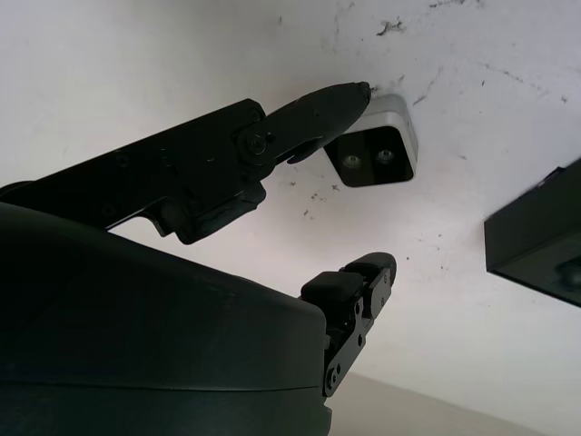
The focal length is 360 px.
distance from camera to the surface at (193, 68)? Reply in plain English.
Along the camera's viewing axis, the surface at (193, 68) is 0.191 meters out.
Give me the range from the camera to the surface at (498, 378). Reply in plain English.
Along the camera's viewing axis, the surface at (498, 378) is 0.485 meters out.
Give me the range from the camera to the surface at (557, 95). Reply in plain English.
Seen from the camera, the surface at (557, 95) lies at a depth of 0.152 meters.
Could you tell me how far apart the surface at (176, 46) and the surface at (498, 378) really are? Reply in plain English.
Going straight from the surface at (176, 46) to the surface at (498, 378) covers 0.548 meters.
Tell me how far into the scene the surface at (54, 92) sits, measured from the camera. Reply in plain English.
From the viewpoint of this photo, the surface at (54, 92) is 0.234 meters away.
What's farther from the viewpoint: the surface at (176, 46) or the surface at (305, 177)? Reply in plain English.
Between the surface at (176, 46) and the surface at (305, 177), the more distant from the lens is the surface at (305, 177).
